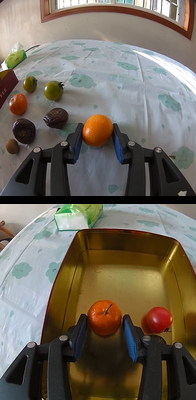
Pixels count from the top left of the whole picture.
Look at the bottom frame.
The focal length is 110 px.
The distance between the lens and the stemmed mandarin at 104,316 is 4 inches.
